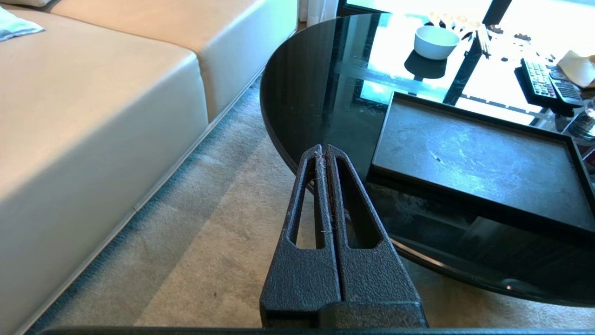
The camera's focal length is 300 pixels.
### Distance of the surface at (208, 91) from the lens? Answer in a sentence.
In camera coordinates, the surface at (208, 91) has a depth of 37.9 inches.

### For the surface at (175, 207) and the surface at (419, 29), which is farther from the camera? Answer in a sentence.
Between the surface at (175, 207) and the surface at (419, 29), the object deeper in the scene is the surface at (175, 207).

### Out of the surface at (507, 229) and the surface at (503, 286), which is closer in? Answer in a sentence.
Looking at the surface at (507, 229) and the surface at (503, 286), the camera sits closer to the surface at (503, 286).

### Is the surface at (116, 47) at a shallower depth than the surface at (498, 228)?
no

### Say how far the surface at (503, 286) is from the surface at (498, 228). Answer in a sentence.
Going straight from the surface at (503, 286) to the surface at (498, 228) covers 3.7 inches.

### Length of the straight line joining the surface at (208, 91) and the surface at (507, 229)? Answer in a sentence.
distance from the surface at (208, 91) to the surface at (507, 229) is roughly 33.9 inches

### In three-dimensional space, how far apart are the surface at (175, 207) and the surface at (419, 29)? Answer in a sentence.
The surface at (175, 207) and the surface at (419, 29) sit about 36.0 inches from each other.

